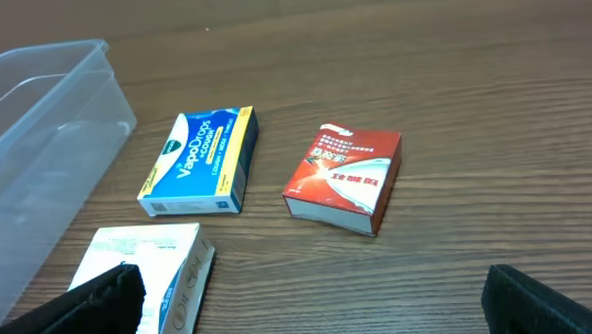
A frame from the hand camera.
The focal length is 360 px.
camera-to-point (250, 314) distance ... 242 millimetres
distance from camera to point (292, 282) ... 253 millimetres
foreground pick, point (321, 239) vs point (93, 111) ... Point (321, 239)
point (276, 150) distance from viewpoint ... 352 millimetres
